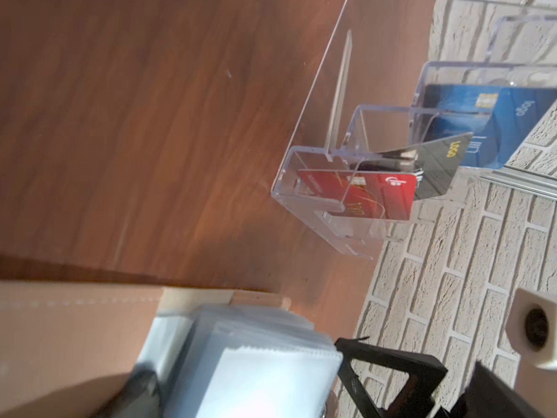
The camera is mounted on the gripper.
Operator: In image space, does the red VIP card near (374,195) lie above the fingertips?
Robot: yes
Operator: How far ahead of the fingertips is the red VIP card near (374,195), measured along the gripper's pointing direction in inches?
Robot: 3.1 inches
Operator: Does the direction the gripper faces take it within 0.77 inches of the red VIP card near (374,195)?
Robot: no
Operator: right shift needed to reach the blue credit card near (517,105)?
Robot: yes
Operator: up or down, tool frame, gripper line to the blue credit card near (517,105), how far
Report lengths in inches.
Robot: 2.4 inches up
